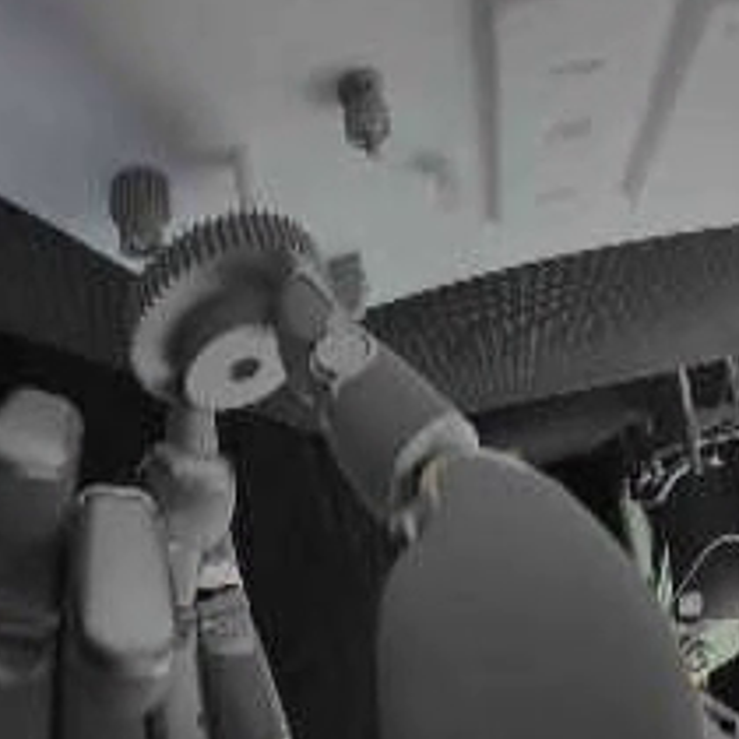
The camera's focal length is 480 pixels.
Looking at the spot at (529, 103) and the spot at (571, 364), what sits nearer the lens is the spot at (529, 103).
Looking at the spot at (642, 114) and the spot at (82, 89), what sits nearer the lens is the spot at (82, 89).
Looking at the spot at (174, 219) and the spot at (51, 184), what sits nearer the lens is the spot at (51, 184).
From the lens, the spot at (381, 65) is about 13.7 cm away.
